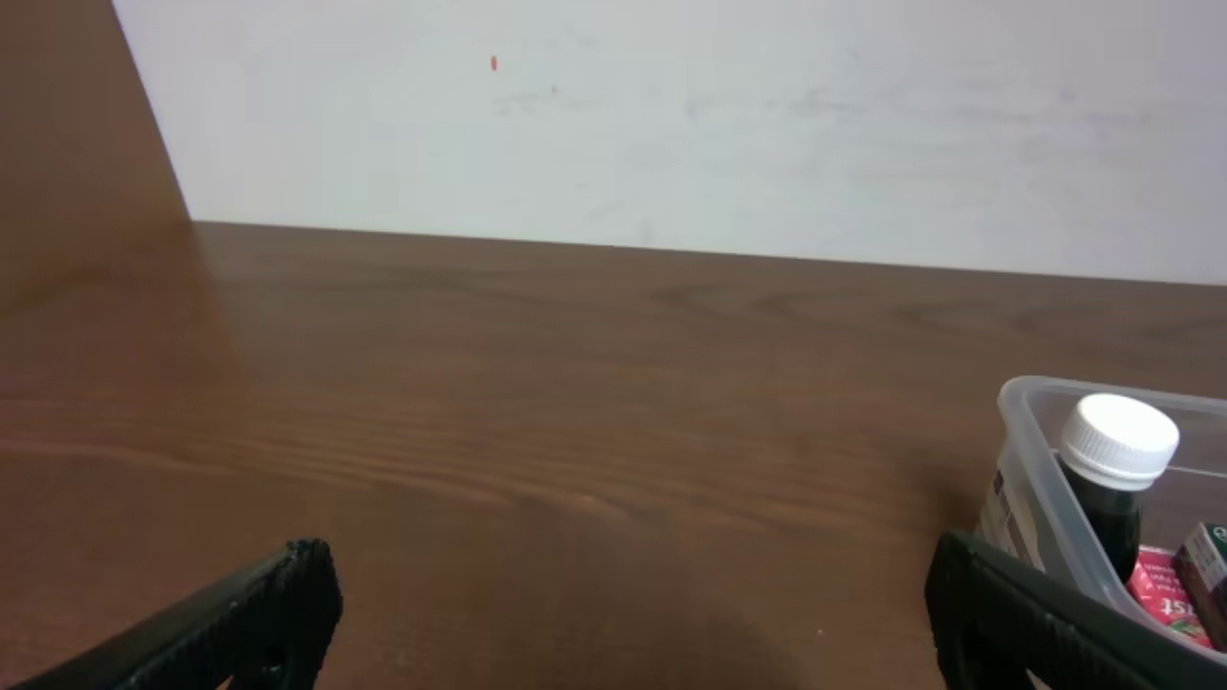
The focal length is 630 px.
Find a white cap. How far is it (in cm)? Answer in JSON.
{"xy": [1118, 437], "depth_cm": 21.4}
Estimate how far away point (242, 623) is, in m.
0.073
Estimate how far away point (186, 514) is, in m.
0.319
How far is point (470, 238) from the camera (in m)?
0.639
